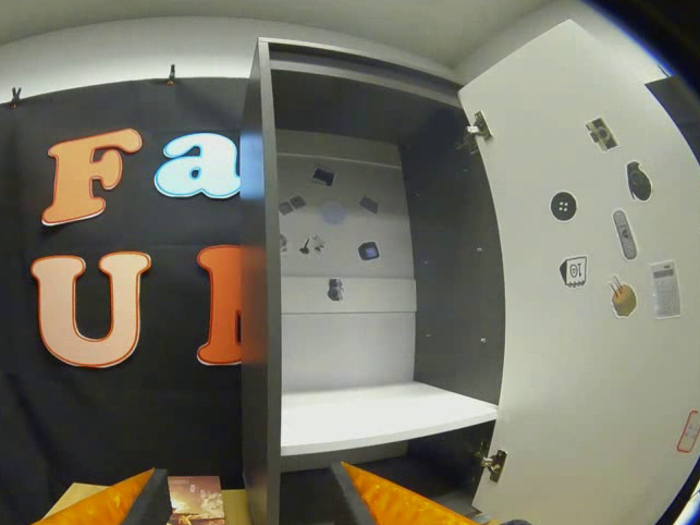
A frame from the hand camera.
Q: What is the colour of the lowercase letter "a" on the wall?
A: Light blue
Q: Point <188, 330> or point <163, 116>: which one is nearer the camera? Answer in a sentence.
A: I'd say point <188, 330>.
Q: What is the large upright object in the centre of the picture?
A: It is an open cabinet.
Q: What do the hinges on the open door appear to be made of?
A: Metal
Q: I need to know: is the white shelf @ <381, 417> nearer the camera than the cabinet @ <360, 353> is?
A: yes
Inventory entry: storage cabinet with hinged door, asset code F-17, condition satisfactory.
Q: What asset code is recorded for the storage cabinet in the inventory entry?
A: F-17
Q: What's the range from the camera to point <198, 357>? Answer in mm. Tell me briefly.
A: Roughly 701 mm.
